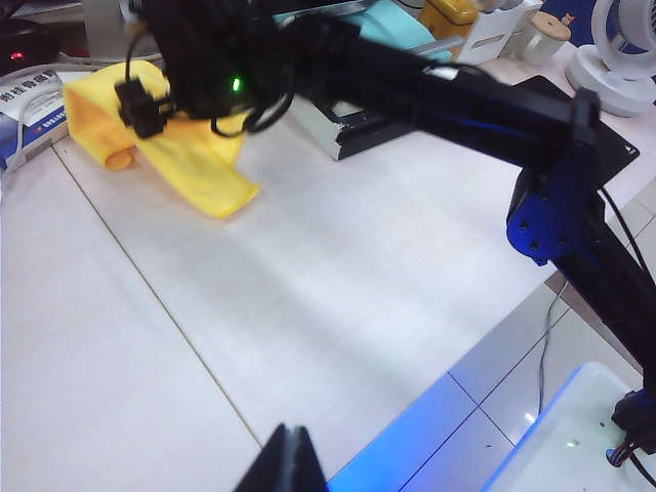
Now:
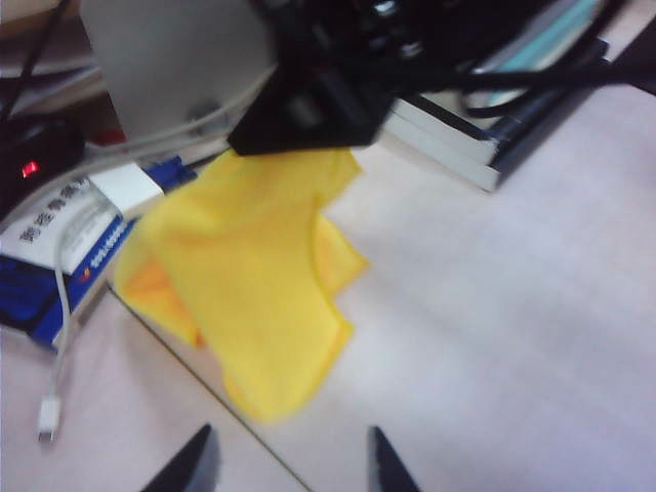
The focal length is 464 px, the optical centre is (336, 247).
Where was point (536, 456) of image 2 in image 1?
[291, 298]
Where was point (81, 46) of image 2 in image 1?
out of view
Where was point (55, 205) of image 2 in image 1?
[28, 84]
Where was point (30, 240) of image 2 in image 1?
[5, 100]
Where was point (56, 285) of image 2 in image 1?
[17, 130]
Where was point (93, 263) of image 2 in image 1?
[45, 125]
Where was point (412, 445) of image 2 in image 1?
[218, 275]
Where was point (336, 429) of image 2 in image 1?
[174, 256]
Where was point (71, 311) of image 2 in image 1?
[22, 147]
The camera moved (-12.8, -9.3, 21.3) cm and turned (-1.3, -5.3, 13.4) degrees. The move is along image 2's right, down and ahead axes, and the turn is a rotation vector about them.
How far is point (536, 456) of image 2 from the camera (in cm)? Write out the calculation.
Match in image 1: (291, 298)
Lens distortion: small
Corrected for the turn = (291, 298) rotated by (1.3, 5.3, -13.4) degrees = (345, 291)
Shift in x = 345 - 536 = -191 px
Pixels from centre = 345 - 336 = 9 px
Depth = (focal length × move right - pixels from centre × move ahead) / shift = (464 × (-12.8) - 9 × 21.3) / (-191) = (-5939.2 - 191.7) / (-191) = -6130.9 / (-191) = 32.1 cm
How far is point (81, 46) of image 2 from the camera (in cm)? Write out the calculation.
Match in image 1: out of view, so can't triangulate
Depth ≈ 41.1 cm
